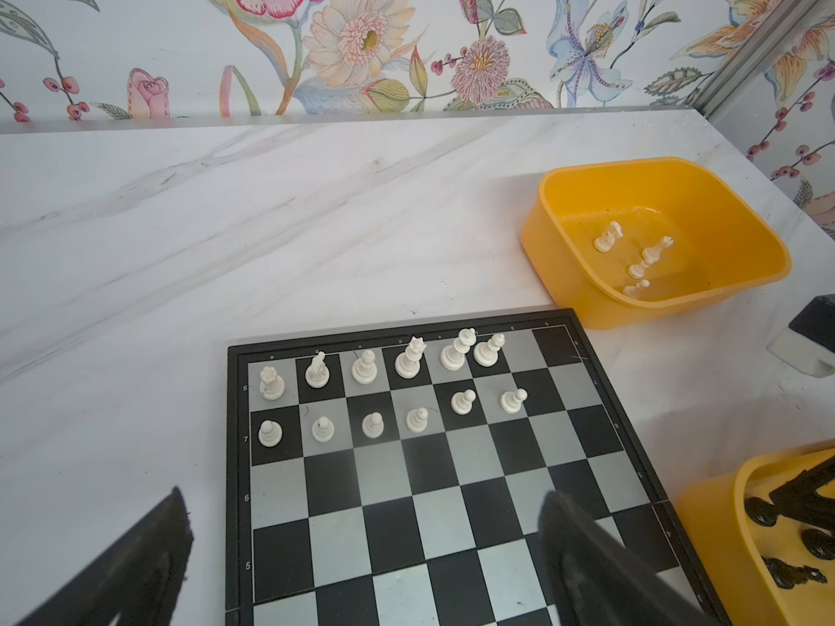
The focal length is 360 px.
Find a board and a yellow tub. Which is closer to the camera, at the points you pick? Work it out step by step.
Board: pixel (383, 535), depth ≈ 23.5 cm
Yellow tub: pixel (663, 195), depth ≈ 43.9 cm
Depths: 23.5 < 43.9
Answer: board
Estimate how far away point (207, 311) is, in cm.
31.9
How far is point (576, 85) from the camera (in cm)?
58.9
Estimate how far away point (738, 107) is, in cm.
62.5
